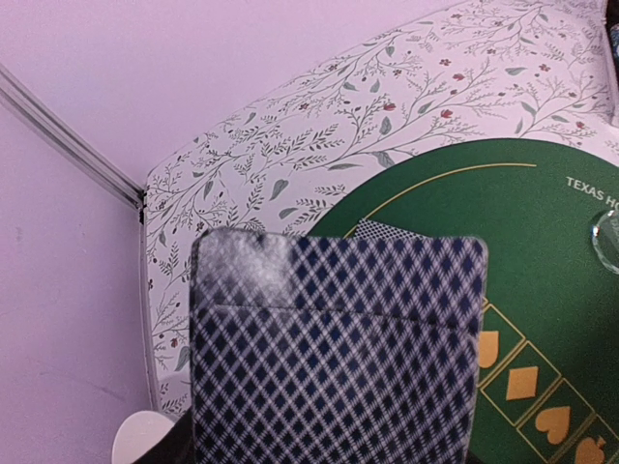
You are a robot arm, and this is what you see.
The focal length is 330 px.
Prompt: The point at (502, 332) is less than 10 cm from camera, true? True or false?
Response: false

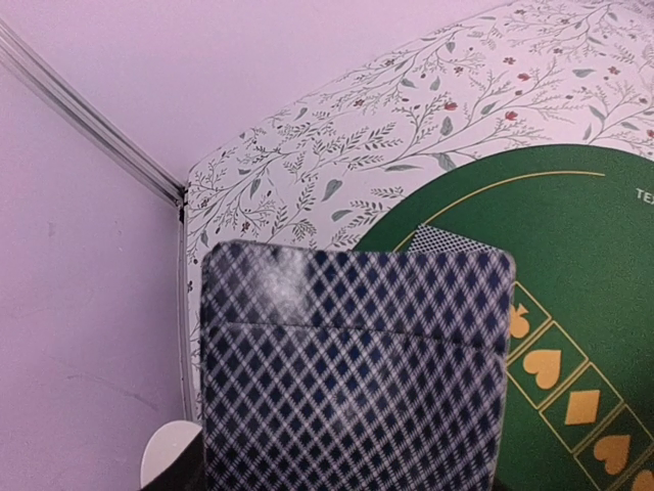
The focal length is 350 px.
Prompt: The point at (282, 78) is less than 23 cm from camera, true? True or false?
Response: false

